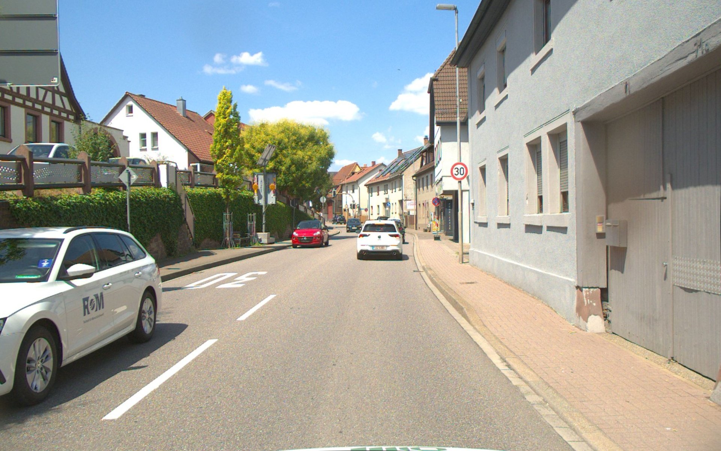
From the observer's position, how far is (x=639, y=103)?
7187mm

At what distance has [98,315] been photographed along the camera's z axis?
6.25 metres

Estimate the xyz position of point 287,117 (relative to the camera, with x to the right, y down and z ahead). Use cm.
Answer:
(-627, -785, 4787)

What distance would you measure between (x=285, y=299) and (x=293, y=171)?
110 ft

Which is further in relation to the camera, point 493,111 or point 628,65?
point 493,111

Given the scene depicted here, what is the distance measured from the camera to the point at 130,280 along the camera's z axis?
23.5 ft

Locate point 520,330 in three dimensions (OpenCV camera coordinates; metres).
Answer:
(2.16, 1.45, 8.48)

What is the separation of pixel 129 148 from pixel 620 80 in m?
38.4

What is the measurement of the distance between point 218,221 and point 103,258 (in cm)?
2407

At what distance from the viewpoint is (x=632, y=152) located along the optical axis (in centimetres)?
772

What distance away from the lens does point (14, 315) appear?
5156 millimetres

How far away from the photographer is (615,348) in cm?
720

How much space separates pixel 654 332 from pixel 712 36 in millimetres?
3431

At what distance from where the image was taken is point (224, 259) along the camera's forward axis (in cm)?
2288

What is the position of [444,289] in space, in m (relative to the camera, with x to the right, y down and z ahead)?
(1.66, 1.37, 12.85)

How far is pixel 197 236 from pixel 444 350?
74.2ft

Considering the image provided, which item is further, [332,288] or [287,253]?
[287,253]

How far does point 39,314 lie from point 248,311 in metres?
5.15

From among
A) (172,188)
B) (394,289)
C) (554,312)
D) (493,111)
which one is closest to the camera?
(554,312)

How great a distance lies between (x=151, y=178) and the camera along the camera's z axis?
22.5 metres

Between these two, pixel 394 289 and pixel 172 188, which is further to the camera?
pixel 172 188

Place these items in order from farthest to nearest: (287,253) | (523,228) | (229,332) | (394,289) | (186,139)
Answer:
(186,139) > (287,253) > (394,289) > (523,228) > (229,332)

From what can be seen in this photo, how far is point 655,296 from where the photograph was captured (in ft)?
23.4
